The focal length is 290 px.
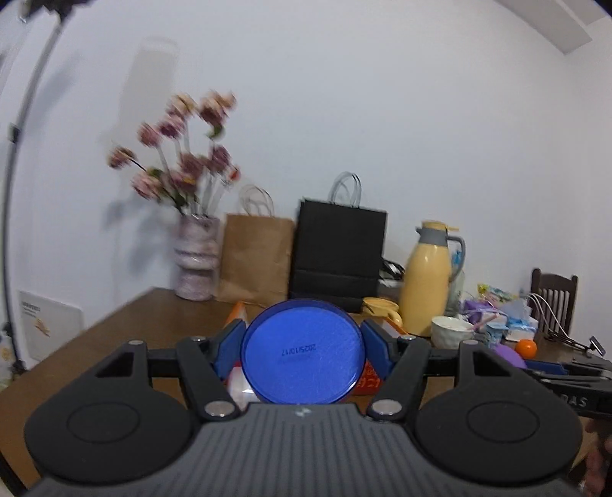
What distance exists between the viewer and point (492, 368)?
7.4cm

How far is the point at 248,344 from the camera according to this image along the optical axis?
0.14 m

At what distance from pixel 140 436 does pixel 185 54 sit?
1.13 m

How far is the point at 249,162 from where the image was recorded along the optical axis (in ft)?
2.78

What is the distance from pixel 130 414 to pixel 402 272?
86.3 centimetres

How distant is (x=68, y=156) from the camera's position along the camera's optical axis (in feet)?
2.48

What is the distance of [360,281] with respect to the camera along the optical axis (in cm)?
80.4

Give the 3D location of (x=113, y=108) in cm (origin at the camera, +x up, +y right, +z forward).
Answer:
(53.2, -69.8, 76.3)

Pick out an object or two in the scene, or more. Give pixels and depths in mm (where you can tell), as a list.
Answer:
- blue disc (303, 352): 141 mm
- lamp stand (12, 161)
- flowers (180, 153)
- red box (368, 377)

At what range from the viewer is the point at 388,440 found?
4.8 centimetres

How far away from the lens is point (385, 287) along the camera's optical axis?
0.82 metres

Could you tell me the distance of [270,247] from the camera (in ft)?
2.68

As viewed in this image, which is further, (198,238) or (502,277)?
(502,277)

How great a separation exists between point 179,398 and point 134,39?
123.7cm

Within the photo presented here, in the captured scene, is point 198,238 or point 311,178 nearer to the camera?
point 198,238

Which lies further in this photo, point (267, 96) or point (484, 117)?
point (484, 117)

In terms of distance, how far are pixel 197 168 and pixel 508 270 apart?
122.5cm

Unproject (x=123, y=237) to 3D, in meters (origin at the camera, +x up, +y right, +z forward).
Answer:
(0.060, -0.611, 0.823)
